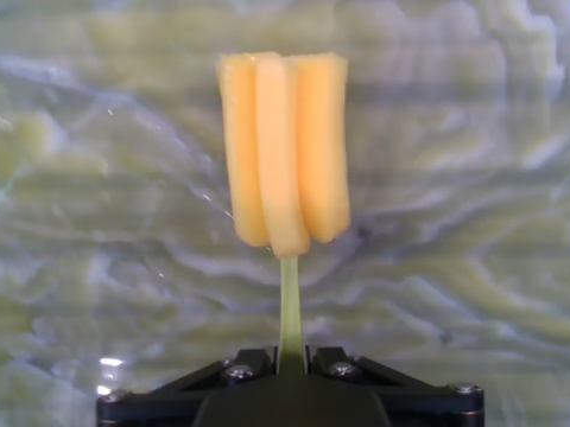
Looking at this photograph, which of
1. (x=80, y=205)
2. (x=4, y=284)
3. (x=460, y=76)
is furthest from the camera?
(x=4, y=284)

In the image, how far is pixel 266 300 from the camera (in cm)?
28.6

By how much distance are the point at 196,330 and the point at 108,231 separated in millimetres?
75

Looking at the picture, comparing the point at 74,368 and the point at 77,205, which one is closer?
the point at 77,205

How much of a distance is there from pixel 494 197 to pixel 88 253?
202 millimetres

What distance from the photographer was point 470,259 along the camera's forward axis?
0.261m

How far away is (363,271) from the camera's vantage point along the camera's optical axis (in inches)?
10.65

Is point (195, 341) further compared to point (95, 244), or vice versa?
point (195, 341)

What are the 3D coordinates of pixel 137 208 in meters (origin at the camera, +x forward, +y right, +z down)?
(0.263, -0.072, -0.003)

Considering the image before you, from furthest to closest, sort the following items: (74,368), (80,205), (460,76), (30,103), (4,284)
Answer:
(74,368) > (4,284) > (80,205) > (30,103) > (460,76)

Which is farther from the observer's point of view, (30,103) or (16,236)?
(16,236)

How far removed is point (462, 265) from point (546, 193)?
52 mm

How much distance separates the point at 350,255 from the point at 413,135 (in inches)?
2.73

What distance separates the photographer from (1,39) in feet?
0.739

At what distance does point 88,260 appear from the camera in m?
0.282

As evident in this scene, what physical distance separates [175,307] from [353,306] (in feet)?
0.317

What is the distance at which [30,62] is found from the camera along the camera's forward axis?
0.752 feet

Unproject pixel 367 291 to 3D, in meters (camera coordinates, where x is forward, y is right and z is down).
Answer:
(0.277, 0.043, 0.040)

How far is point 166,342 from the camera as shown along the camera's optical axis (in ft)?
1.013

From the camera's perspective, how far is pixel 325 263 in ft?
0.887

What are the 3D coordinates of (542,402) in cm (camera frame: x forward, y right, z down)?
(30.9, 14.9, 11.0)

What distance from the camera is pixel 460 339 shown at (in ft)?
0.948

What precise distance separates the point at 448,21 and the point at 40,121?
0.586 ft
